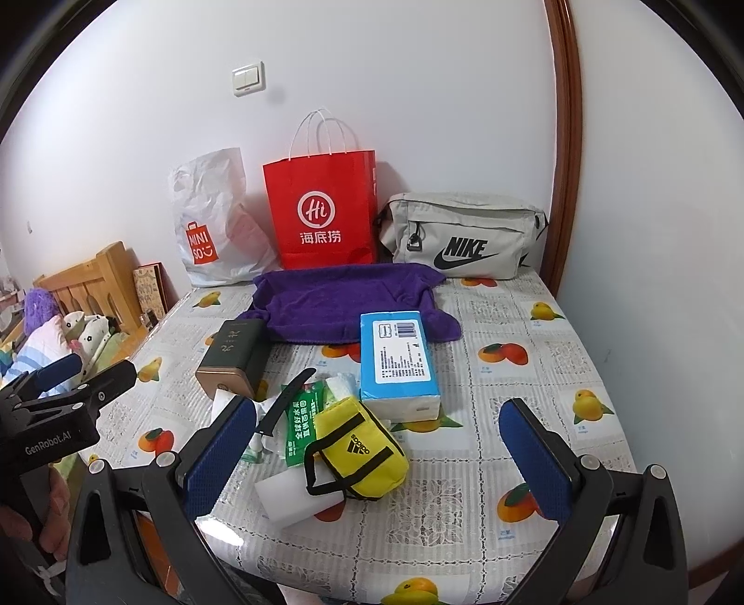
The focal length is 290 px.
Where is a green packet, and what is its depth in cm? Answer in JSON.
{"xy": [308, 402], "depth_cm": 32.6}
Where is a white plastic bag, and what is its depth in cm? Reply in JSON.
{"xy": [223, 248], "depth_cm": 55.5}
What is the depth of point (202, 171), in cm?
46.0
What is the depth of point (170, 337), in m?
0.484
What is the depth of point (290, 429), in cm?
29.1
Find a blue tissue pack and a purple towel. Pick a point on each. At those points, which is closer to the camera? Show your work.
Blue tissue pack: at (399, 389), depth ≈ 30.9 cm
Purple towel: at (303, 305), depth ≈ 54.9 cm
Comparison: 30.9 < 54.9
Closer: blue tissue pack
